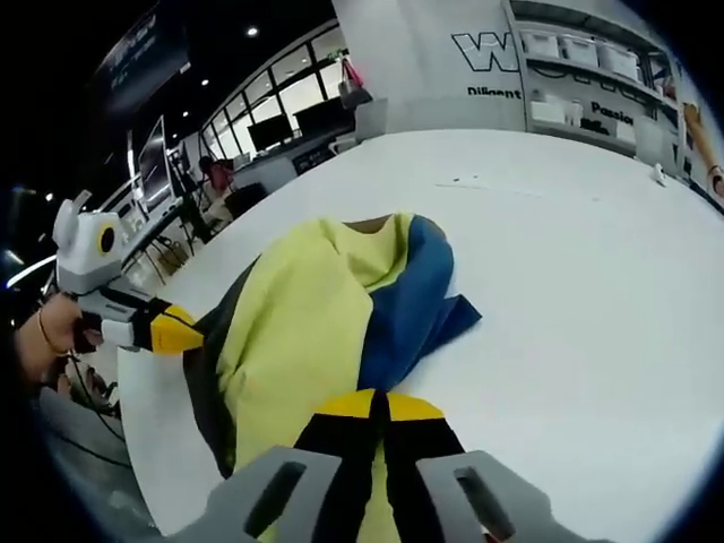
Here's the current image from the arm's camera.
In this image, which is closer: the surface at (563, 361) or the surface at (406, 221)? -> surface at (563, 361)
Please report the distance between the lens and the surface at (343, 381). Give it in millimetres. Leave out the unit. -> 120
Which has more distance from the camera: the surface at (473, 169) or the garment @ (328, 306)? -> surface at (473, 169)
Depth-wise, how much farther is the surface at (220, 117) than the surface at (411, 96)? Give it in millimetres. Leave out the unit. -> 1902
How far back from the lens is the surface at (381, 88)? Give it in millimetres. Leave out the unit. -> 1797
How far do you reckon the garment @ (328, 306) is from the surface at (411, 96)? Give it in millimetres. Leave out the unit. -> 2525
